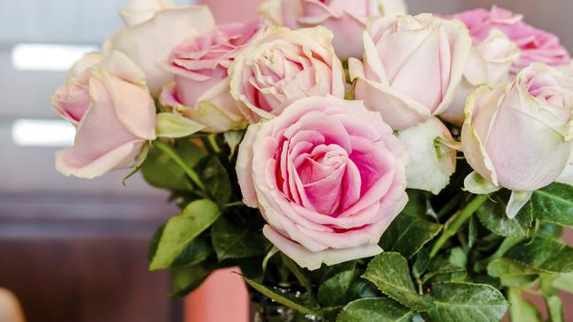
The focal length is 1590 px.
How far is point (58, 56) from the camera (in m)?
2.408
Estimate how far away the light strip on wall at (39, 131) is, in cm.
242.6
